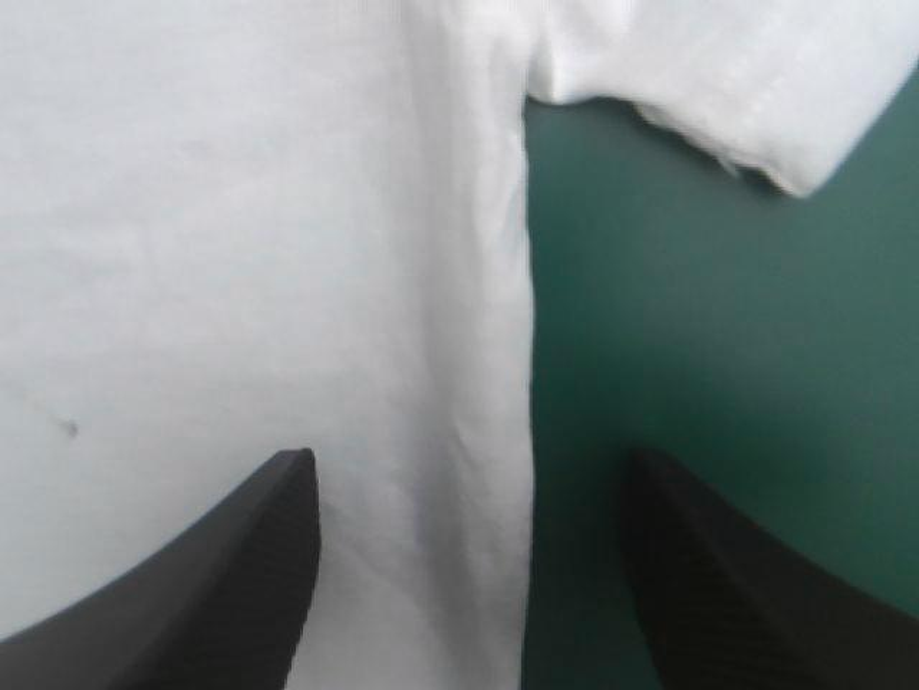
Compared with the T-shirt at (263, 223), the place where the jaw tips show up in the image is lower.
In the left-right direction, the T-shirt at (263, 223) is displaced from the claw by 35 mm left.
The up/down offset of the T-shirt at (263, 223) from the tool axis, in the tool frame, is 44 mm up.
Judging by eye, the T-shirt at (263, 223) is 122 mm from the camera.
